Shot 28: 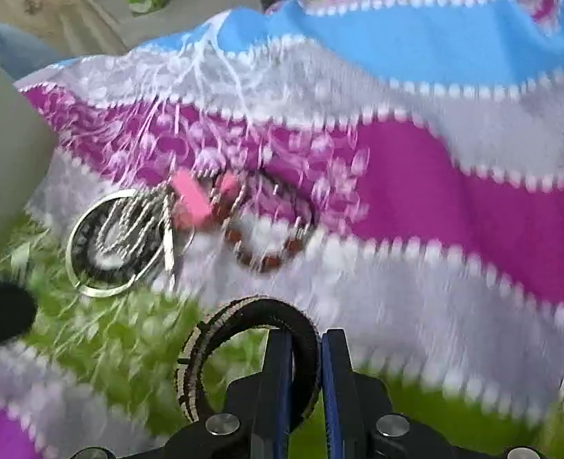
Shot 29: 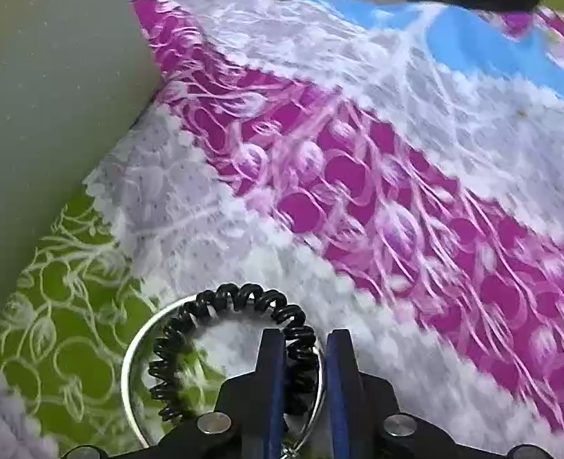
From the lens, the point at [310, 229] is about 0.150 m away.
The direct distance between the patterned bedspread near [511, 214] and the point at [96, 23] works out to 0.183 m.
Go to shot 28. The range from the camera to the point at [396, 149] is 0.186 m.
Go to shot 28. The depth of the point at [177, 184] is 0.211 m.
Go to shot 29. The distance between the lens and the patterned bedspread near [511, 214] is 0.147 m.
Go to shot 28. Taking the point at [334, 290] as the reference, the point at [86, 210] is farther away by 0.053 m.
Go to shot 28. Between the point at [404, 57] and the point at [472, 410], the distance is 0.195 m.
